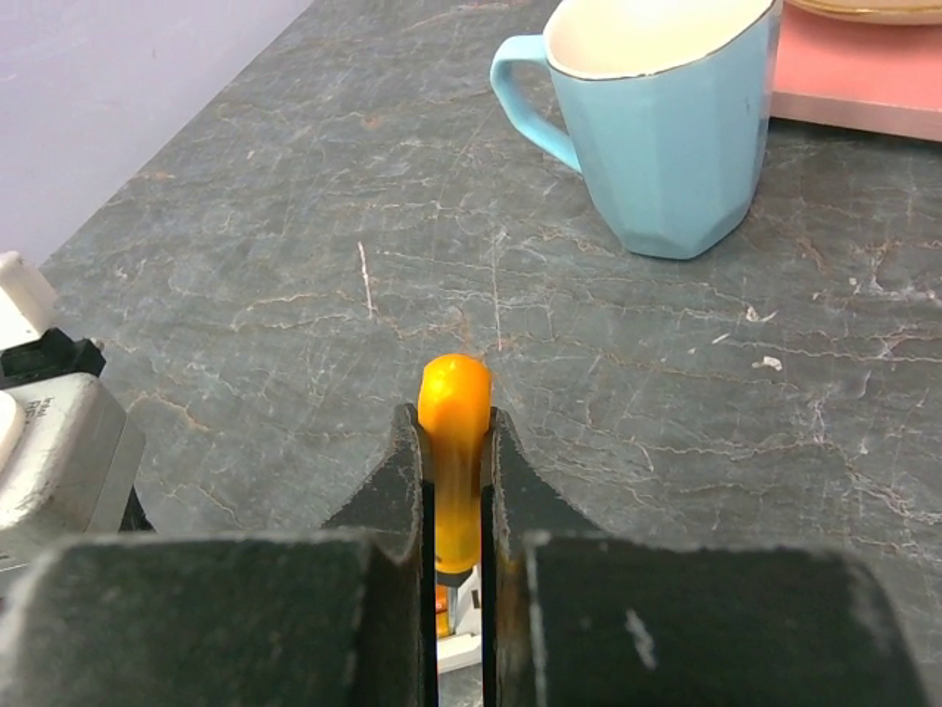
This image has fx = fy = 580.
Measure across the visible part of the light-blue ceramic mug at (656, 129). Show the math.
True size ≈ 10.9 cm
Endpoints: (518, 129), (766, 129)
Size in pixels = 766 - 518 = 248 px
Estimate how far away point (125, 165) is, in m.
0.62
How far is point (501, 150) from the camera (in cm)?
37.5
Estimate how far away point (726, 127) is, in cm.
20.7
